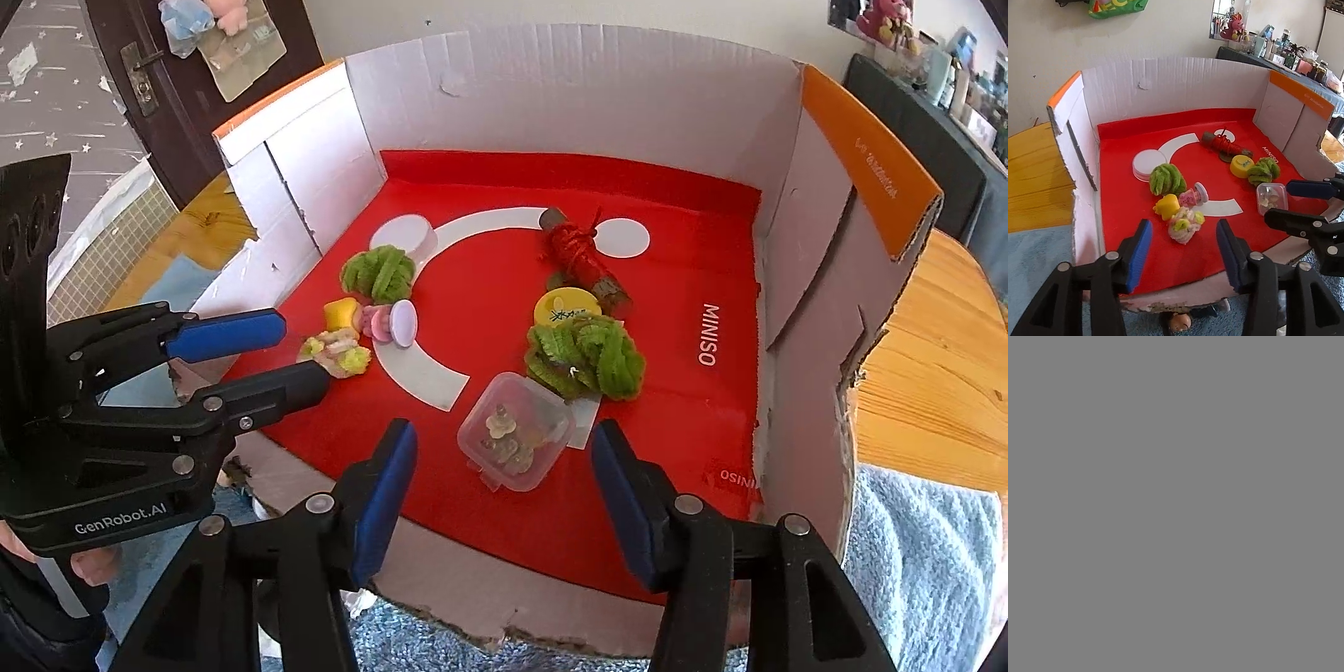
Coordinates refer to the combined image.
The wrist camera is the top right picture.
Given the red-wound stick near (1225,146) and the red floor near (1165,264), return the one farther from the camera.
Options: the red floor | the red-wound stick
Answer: the red-wound stick
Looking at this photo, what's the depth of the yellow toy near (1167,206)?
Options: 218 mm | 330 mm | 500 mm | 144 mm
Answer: 144 mm
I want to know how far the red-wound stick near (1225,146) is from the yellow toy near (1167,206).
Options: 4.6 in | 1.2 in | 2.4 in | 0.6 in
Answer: 4.6 in
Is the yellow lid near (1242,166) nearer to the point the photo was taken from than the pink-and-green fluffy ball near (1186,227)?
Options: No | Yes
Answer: No
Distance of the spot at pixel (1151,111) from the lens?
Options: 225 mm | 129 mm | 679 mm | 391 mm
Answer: 225 mm
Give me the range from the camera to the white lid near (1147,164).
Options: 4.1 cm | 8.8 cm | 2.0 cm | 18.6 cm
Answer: 18.6 cm
